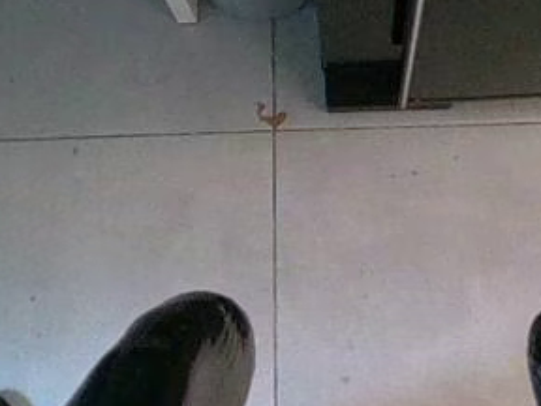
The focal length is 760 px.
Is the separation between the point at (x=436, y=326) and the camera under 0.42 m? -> No
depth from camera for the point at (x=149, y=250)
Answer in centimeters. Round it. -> Around 68 cm.
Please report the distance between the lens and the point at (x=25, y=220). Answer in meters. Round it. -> 0.70 m, roughly.
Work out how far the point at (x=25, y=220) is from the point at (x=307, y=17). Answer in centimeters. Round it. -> Best guess: 31 cm.
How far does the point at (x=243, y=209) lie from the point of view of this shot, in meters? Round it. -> That's 0.68 m.
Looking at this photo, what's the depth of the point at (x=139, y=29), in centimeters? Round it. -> 73 cm.
